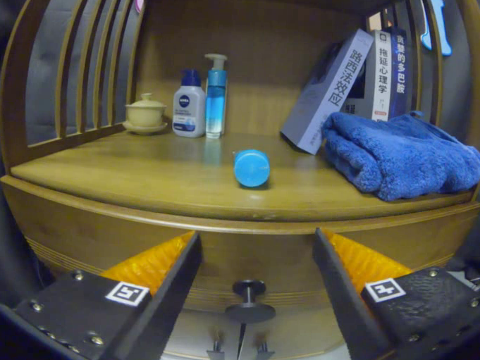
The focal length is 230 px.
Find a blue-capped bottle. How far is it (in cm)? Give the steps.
Location: (253, 168)
Opposite edges: (233, 169), (270, 169)
Size in the image = 270 − 233 = 37 px
True size ≈ 3.1 cm
Depth = focal length × true size ÷ size in the image = 230 × 3.1 ÷ 37 = 19.3 cm
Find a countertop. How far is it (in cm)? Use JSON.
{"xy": [168, 181], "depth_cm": 19.8}
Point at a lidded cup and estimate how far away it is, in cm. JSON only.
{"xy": [145, 114], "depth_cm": 38.5}
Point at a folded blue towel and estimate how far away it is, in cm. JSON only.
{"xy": [400, 156], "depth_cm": 17.5}
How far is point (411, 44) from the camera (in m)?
0.301
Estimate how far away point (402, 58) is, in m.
0.317
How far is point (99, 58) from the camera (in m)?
0.297
